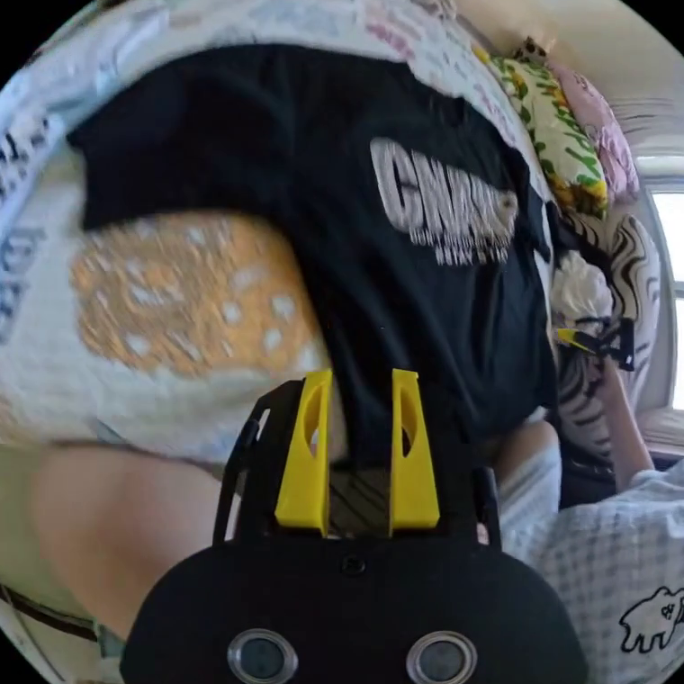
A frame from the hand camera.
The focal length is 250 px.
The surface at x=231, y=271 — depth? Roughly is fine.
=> 17 centimetres.
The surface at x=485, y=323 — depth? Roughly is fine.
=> 33 centimetres.
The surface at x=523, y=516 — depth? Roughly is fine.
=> 30 centimetres.
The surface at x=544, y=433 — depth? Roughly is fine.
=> 49 centimetres.
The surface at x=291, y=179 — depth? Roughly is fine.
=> 19 centimetres.
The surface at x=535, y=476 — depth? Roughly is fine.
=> 38 centimetres.
